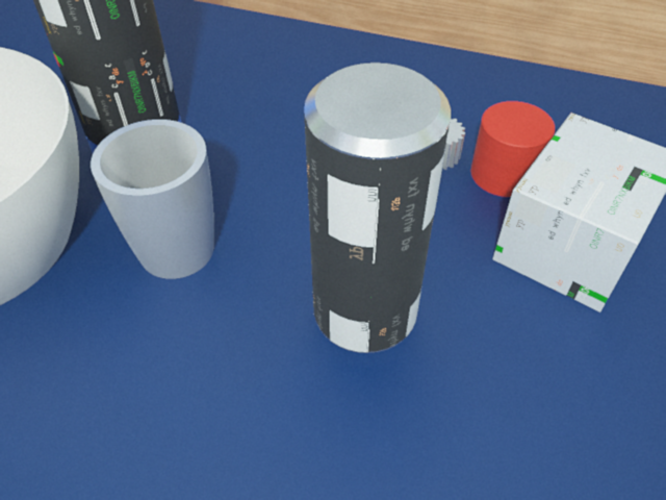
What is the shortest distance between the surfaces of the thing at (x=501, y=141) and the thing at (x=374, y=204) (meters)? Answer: 0.091
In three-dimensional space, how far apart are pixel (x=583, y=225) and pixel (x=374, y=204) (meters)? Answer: 0.124
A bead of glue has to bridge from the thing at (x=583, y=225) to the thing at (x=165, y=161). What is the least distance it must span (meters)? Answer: 0.150
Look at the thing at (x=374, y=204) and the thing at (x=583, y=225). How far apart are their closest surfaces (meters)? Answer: 0.053
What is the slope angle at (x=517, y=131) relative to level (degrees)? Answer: 0
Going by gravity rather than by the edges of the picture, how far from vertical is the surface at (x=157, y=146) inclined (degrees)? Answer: 2
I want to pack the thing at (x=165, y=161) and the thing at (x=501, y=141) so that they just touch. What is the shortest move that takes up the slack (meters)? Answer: 0.158
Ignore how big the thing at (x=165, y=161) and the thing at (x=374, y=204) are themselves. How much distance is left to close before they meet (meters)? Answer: 0.059
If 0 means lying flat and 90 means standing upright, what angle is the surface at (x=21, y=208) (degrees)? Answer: 84
